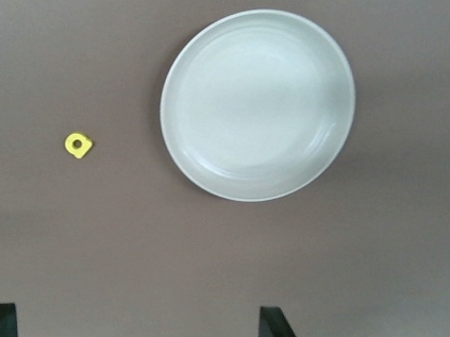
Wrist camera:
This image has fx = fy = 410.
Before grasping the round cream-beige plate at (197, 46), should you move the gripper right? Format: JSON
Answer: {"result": true}
